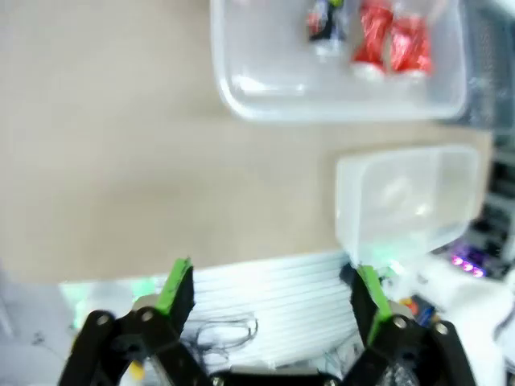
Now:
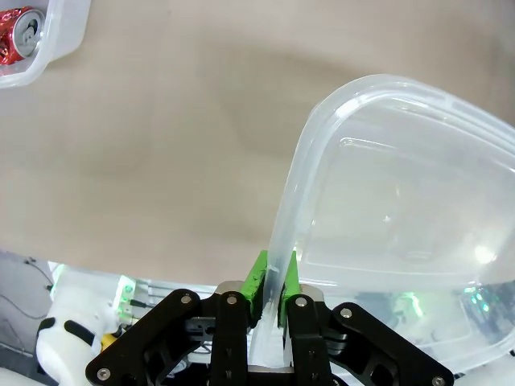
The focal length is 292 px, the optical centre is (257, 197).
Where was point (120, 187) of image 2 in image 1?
[129, 203]
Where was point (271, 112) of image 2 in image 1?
[222, 127]
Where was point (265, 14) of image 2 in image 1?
[203, 66]
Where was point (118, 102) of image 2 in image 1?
[120, 141]
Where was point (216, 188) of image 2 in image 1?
[197, 188]
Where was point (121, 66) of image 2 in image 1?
[119, 116]
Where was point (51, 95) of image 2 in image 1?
[70, 144]
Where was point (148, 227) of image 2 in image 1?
[154, 230]
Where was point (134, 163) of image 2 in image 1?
[137, 182]
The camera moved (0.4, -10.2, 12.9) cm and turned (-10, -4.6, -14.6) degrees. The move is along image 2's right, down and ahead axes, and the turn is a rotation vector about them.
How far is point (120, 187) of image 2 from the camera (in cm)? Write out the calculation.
In image 1: (129, 203)
Lens distortion: too large to triangulate
Depth: about 31.1 cm
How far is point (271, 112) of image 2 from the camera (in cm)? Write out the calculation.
In image 1: (222, 127)
Lens distortion: small
Corrected for the turn = (222, 127) rotated by (10, 4.6, 14.6) degrees = (271, 67)
Shift in y = 67 - 112 = -45 px
Pixels from centre = 67 - 197 = -130 px
Depth = (focal length * move down - pixels from centre * move ahead) / shift = (292 * (-10.2) - (-130) * 12.9) / (-45) = (-2978.4 - (-1677)) / (-45) = -1301.4 / (-45) = 28.9 cm
